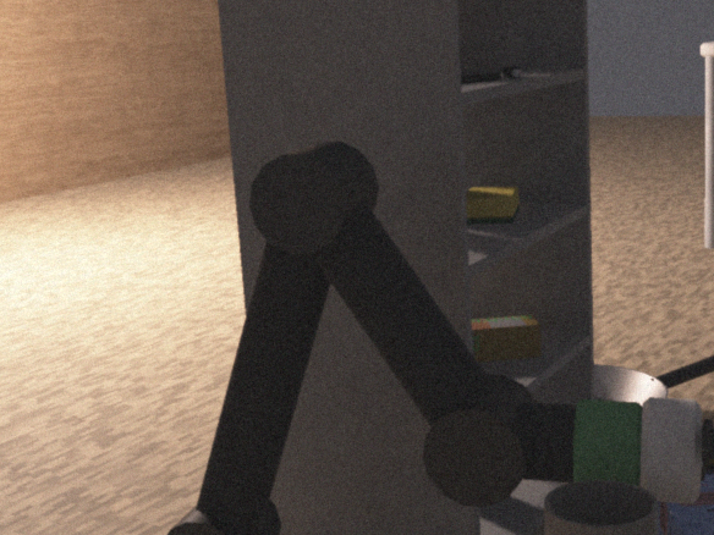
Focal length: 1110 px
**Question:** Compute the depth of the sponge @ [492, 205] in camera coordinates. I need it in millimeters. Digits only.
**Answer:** 1199

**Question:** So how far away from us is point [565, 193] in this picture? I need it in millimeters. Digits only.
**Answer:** 1295

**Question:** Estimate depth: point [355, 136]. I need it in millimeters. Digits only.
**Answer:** 1026

